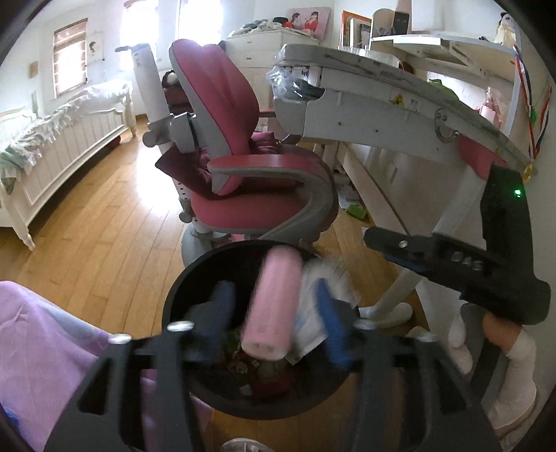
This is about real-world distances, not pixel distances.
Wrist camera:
The point at (411, 344) to the point at (244, 210), how far? 46.1 centimetres
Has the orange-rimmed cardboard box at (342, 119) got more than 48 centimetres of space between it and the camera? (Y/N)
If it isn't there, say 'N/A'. N/A
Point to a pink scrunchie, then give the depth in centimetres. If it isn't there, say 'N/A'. N/A
If I'm looking through this camera, how far away is the point at (280, 86)? 33.1 centimetres
